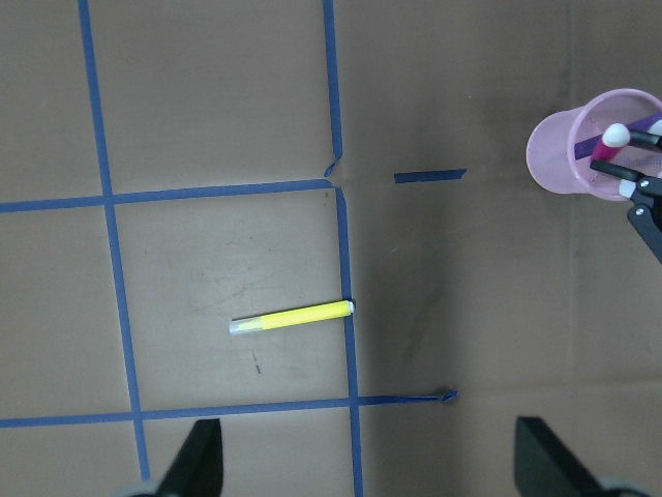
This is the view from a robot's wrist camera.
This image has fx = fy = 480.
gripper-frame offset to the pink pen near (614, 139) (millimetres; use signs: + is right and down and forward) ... 190, -118, 196
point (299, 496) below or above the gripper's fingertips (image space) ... below
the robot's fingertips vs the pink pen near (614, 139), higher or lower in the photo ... lower
